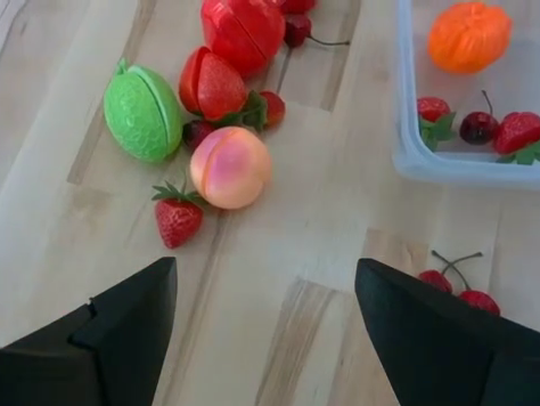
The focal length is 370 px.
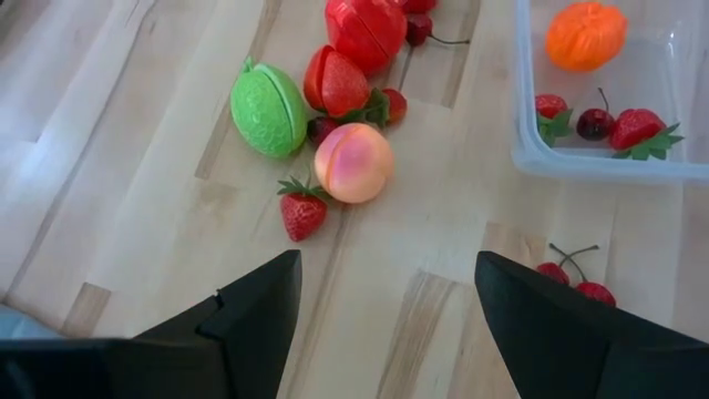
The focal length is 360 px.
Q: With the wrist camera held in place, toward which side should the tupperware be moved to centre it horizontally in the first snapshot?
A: left
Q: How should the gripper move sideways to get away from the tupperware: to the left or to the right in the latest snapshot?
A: left
